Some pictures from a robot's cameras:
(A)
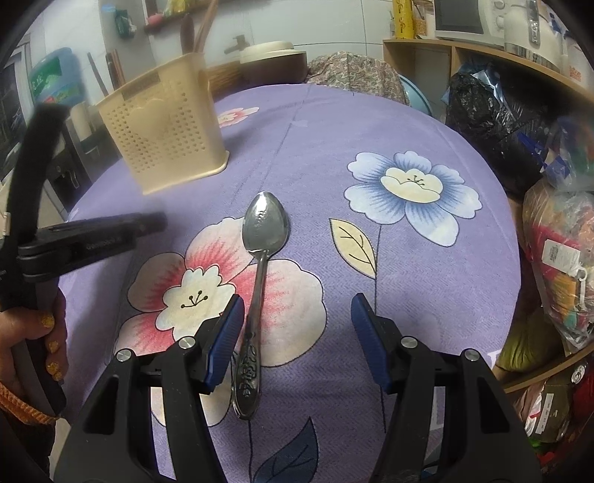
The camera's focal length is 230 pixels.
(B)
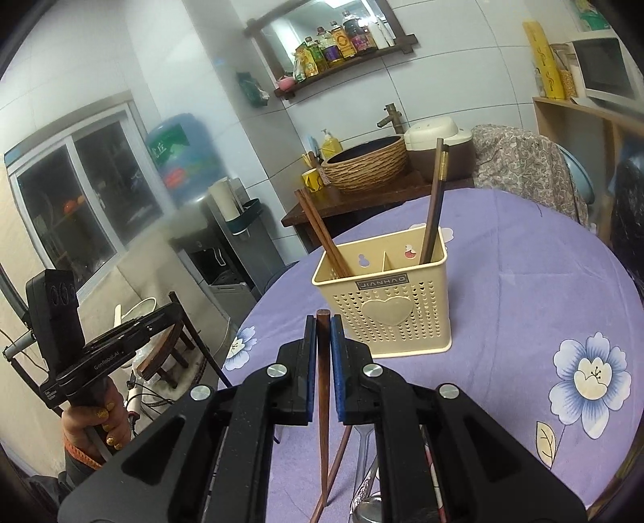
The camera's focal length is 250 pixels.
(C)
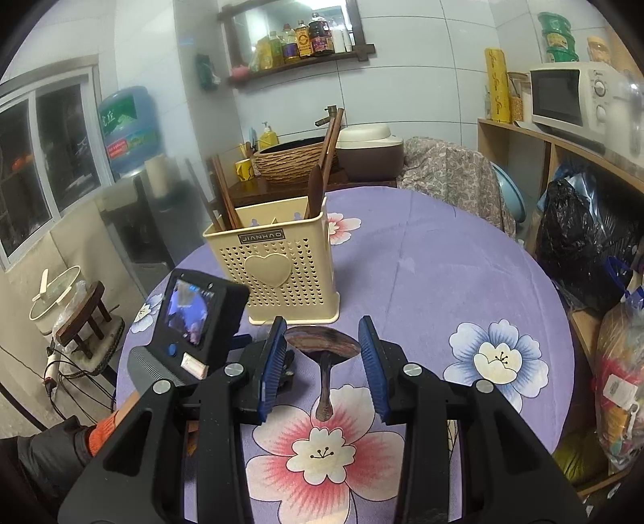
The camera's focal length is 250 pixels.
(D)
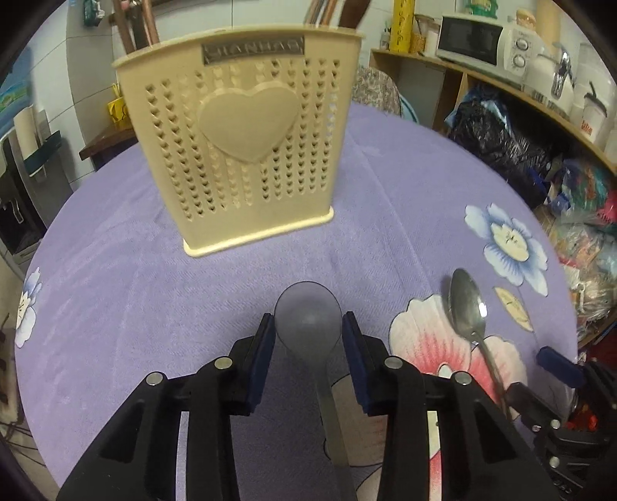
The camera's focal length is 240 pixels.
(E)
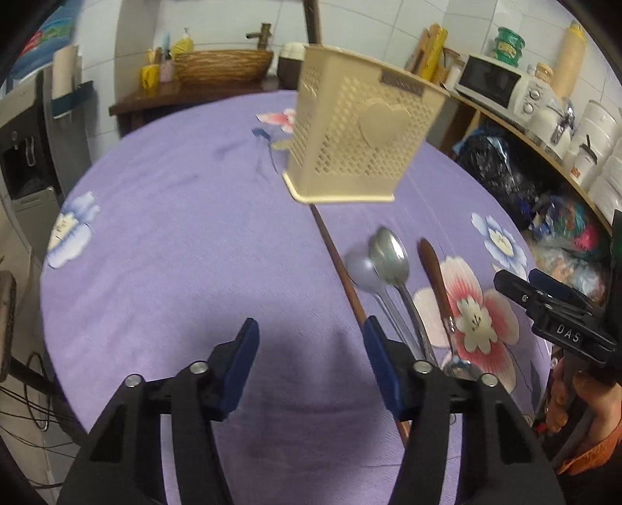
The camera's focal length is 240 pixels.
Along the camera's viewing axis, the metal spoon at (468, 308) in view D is 0.14 meters out.
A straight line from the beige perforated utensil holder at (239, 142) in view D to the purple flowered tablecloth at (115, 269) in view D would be 0.16 meters long.
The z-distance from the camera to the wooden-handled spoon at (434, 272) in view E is 0.21 meters.
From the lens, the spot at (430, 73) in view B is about 0.82 meters away.
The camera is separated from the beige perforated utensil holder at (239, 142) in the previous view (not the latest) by 0.12 meters.
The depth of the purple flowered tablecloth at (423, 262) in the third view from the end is 0.39 meters.
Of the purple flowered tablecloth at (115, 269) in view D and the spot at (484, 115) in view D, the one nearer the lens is the purple flowered tablecloth at (115, 269) in view D.
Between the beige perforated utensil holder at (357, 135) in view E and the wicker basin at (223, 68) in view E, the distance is 0.69 meters.
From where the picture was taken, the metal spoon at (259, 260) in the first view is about 0.16 meters away.
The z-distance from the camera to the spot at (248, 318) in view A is 0.13 meters.
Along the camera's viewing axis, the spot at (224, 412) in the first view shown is 0.09 meters out.
